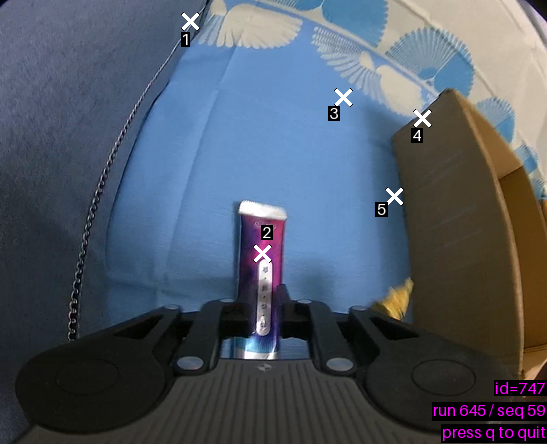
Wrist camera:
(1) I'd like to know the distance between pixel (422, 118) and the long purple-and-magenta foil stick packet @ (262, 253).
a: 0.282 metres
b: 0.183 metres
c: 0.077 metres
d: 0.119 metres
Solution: a: 0.282 metres
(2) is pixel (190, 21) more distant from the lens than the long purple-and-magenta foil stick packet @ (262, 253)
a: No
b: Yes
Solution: b: Yes
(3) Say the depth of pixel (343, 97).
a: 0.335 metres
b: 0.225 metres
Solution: a: 0.335 metres
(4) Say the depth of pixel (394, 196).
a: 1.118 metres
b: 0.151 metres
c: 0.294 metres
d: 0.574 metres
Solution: c: 0.294 metres
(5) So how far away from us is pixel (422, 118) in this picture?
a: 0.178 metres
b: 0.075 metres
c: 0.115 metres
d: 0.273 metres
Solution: d: 0.273 metres
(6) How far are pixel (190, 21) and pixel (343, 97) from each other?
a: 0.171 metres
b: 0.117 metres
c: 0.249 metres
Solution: c: 0.249 metres
